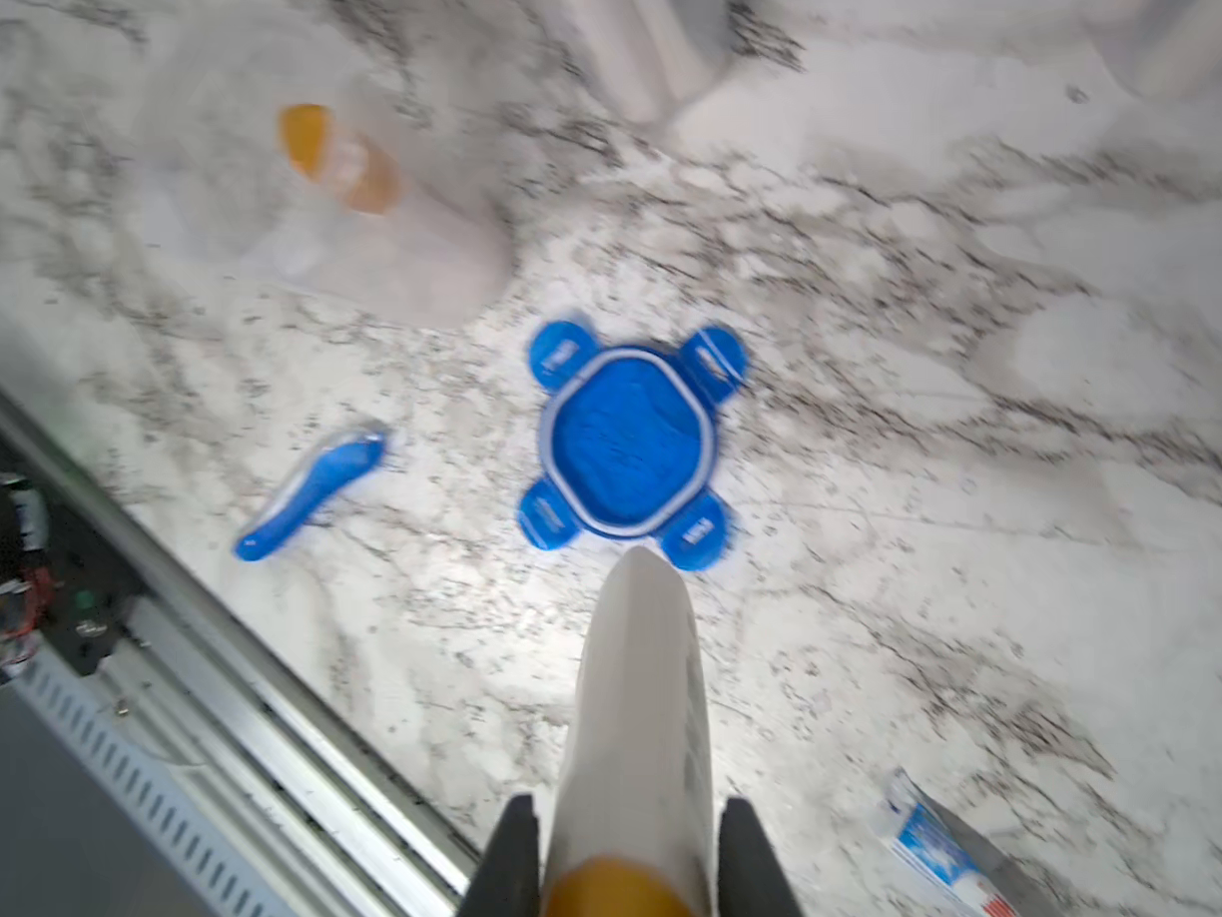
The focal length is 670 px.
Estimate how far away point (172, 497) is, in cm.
39.8
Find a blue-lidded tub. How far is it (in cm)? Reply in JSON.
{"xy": [631, 407], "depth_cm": 32.1}
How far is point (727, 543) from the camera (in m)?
0.307
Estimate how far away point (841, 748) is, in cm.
29.7
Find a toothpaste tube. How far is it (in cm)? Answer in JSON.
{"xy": [911, 826], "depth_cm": 27.7}
